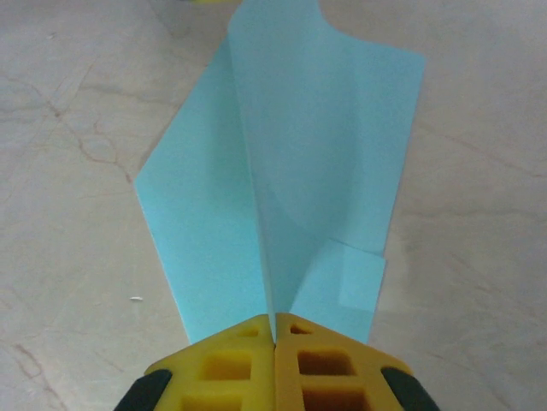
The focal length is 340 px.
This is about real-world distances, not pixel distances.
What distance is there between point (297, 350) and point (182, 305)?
0.056 meters

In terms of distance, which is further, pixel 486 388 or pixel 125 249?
pixel 125 249

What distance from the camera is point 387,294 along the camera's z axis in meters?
0.113

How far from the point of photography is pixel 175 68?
0.159 m

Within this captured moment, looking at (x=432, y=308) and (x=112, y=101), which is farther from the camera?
(x=112, y=101)

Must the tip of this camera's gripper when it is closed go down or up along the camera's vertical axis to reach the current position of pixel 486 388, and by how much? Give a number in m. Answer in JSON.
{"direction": "down", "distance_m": 0.020}

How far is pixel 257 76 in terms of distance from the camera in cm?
15.6

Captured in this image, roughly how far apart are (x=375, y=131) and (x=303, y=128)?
30 millimetres

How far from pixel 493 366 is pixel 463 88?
11.6 cm

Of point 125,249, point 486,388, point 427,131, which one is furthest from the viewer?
point 427,131

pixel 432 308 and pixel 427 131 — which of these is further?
pixel 427 131

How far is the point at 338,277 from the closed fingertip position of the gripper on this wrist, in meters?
0.034

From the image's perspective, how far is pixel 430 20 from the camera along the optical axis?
17.1cm

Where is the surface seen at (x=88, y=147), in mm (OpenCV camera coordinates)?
(-76, -25, 141)

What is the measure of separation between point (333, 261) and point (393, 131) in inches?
2.50

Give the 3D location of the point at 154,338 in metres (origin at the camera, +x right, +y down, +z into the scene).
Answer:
(-0.037, 0.043, 0.108)

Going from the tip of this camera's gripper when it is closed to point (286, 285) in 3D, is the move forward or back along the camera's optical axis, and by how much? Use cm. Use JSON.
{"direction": "forward", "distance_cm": 2.2}

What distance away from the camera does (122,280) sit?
0.117 meters

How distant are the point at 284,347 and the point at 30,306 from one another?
94mm

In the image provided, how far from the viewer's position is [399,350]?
106 millimetres

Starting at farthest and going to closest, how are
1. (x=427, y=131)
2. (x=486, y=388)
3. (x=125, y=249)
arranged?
(x=427, y=131) → (x=125, y=249) → (x=486, y=388)

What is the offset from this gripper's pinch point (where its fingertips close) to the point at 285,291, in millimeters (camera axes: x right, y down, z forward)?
(4, -6, 21)

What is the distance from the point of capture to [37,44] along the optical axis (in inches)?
6.60

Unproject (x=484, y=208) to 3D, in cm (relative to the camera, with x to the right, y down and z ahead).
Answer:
(8.1, 0.1, 12.6)

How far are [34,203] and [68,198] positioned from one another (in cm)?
1.3

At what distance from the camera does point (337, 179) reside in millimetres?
132

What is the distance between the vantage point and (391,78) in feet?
0.505
